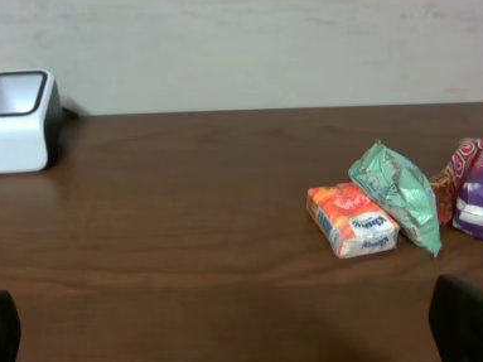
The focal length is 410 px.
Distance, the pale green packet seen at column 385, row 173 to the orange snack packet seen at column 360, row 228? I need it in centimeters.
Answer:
I'd say 6.9 centimeters.
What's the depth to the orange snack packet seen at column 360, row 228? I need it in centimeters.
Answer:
Roughly 34.1 centimeters from the viewpoint.
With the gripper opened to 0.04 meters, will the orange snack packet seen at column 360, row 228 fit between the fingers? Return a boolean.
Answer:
False
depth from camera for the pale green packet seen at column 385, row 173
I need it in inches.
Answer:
The depth is 14.8 inches.
